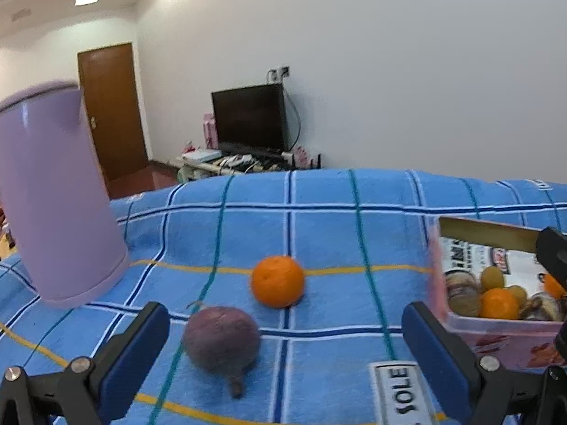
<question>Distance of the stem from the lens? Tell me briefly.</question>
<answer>About 155 millimeters from the camera.</answer>
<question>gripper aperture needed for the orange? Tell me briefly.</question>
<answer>46 millimeters, roughly.</answer>
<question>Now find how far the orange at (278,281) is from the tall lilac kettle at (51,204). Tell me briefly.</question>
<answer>That's roughly 229 millimeters.</answer>
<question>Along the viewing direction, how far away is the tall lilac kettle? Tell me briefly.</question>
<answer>Maybe 200 millimeters.</answer>
